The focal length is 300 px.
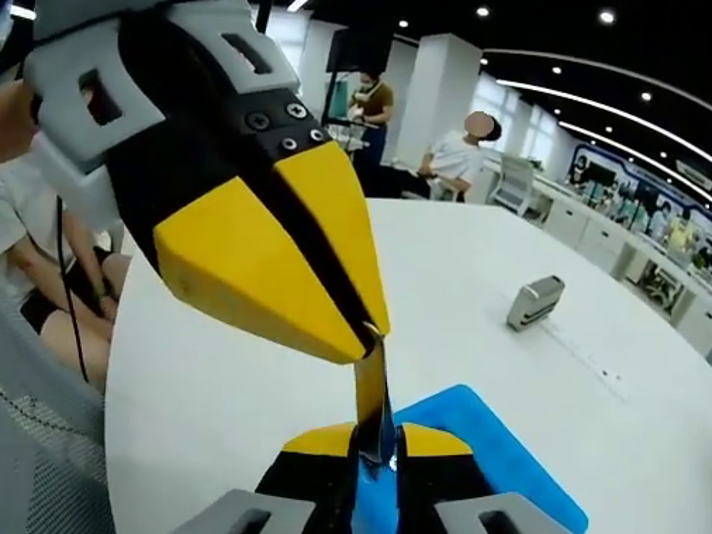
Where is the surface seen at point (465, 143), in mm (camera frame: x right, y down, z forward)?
(759, -887, 1885)

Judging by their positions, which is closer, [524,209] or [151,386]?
[151,386]

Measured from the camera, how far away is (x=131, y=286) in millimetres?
323

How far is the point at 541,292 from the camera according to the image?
1.168 ft

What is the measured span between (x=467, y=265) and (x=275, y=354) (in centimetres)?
39.5

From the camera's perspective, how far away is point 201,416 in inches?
8.09

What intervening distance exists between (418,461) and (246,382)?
0.724 ft

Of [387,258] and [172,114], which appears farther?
[387,258]

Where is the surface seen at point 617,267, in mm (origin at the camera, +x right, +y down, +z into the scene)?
(2100, -23, 1727)

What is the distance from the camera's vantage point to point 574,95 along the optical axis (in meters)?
2.907

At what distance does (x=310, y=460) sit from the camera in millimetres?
71

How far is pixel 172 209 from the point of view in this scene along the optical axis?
0.150 feet

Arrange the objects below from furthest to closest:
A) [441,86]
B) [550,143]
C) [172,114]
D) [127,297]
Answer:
[550,143]
[441,86]
[127,297]
[172,114]

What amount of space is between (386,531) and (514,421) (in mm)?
182

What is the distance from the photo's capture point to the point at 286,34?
2.985m

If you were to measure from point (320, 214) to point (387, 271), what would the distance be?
406 mm

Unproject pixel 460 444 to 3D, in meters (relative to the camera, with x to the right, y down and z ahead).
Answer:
(0.032, 0.055, 0.077)

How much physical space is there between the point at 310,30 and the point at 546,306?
14.119 feet

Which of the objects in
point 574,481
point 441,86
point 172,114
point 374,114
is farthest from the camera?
point 441,86

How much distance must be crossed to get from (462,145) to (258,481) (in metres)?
2.161

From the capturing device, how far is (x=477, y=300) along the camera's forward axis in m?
0.432

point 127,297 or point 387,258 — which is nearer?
point 127,297

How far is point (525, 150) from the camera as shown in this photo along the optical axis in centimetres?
453.8
